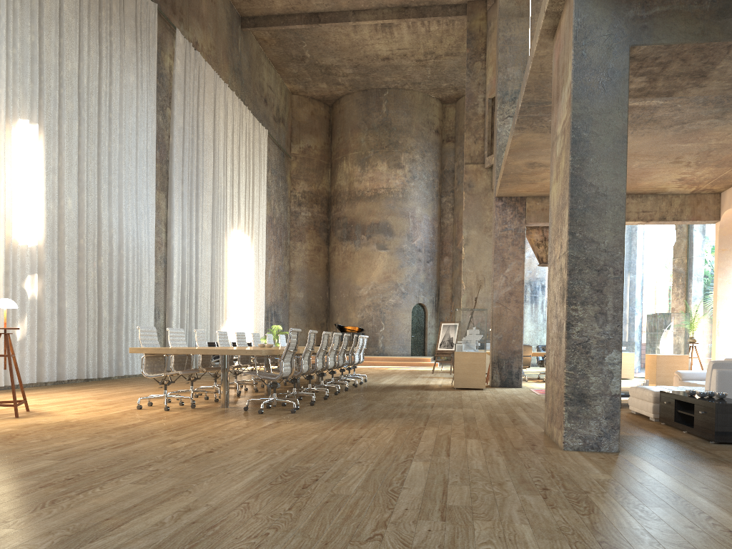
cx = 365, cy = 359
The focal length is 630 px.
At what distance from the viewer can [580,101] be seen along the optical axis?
5079 millimetres

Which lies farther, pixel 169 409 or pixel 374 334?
pixel 374 334

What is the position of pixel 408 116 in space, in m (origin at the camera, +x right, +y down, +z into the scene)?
(1.79, -10.22, 26.48)

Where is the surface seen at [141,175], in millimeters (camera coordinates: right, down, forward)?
(-5048, -4144, 14152)

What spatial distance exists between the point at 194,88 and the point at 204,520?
1643 cm

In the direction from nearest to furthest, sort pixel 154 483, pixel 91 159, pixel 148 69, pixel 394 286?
pixel 154 483 < pixel 91 159 < pixel 148 69 < pixel 394 286

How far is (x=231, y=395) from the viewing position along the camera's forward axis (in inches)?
388

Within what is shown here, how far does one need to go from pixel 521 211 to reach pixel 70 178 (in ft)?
28.4

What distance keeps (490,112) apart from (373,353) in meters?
11.0

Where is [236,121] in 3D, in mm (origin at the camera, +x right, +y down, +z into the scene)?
(-4142, -7606, 20054)

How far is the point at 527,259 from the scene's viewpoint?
25715 mm

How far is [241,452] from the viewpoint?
15.9 feet

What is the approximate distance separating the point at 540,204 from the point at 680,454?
8539 millimetres

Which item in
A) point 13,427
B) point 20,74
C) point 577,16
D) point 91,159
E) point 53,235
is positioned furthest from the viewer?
point 91,159

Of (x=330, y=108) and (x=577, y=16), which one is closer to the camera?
(x=577, y=16)

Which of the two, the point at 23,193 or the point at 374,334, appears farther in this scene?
the point at 374,334

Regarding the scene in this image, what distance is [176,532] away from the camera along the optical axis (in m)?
2.79

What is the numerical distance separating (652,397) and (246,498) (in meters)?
5.53

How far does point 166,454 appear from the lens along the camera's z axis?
470 centimetres

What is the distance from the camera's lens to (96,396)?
935 centimetres

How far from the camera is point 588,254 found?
510cm

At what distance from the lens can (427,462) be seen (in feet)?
14.8

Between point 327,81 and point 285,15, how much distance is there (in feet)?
17.4
